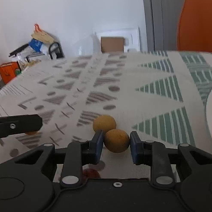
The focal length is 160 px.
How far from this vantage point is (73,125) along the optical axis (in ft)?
0.71

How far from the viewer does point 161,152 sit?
81 millimetres

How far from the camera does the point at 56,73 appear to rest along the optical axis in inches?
14.69

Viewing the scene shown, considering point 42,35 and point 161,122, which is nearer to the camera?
point 161,122

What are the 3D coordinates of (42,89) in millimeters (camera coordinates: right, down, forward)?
(-138, -34, 323)

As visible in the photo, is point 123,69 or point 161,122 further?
point 123,69

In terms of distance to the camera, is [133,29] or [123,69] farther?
[133,29]

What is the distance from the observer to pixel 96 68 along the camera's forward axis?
0.35 meters

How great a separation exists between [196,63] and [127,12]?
4.314 feet

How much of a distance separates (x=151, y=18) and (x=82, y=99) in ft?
4.56

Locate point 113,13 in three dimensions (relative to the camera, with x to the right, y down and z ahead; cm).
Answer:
(6.4, -89.2, 137.2)

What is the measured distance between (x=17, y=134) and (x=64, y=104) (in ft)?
0.31

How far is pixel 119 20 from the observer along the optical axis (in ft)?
4.61

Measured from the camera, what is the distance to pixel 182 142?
0.16 metres

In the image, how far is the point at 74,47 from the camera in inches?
63.26

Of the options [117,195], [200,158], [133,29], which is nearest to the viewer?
[117,195]

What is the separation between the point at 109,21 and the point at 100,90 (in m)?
1.42

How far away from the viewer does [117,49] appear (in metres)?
1.54

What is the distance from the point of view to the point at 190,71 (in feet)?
0.87

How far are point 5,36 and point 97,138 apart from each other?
8.177 feet

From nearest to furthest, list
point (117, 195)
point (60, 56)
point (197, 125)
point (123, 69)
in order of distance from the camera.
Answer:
point (117, 195) → point (197, 125) → point (123, 69) → point (60, 56)

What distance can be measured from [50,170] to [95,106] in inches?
6.52

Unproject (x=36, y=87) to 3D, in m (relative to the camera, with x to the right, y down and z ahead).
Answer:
(-0.156, -0.038, 0.334)
